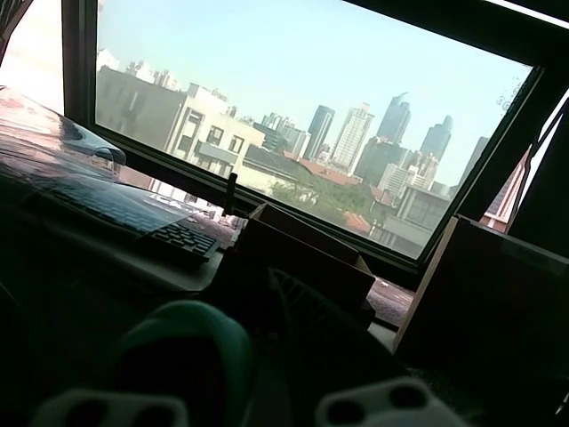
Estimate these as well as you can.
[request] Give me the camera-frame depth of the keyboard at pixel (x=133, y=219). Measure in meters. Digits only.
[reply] 0.515
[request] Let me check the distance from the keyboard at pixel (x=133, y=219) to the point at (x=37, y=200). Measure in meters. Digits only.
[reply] 0.106
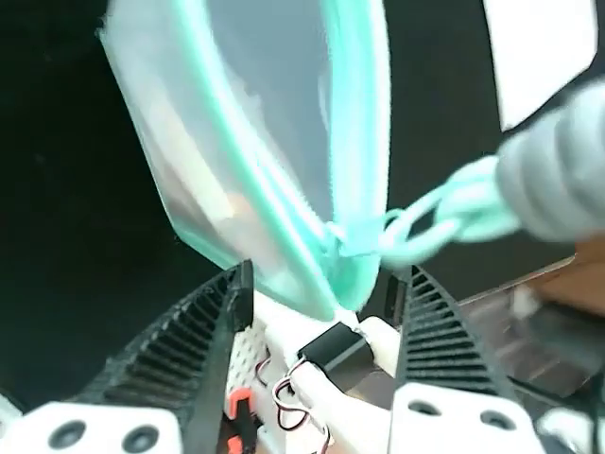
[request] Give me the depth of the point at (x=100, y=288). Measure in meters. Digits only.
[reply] 0.320
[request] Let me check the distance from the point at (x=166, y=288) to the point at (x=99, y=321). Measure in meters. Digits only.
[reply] 0.051
